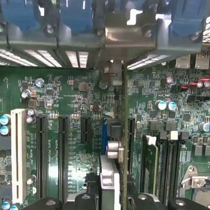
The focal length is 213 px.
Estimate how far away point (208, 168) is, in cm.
21.5
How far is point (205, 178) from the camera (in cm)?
21.3
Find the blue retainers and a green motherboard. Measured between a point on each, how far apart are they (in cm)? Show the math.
Blue retainers: pixel (76, 5), depth ≈ 7.4 cm
Green motherboard: pixel (71, 94), depth ≈ 19.9 cm
Gap across the image ≈ 2.6 cm
Depth gap = 19.9 − 7.4 = 12.5 cm
Distance = √(gap across the image² + depth gap²) = √(2.6² + 12.5²) = 12.8 cm
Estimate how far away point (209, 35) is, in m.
0.14
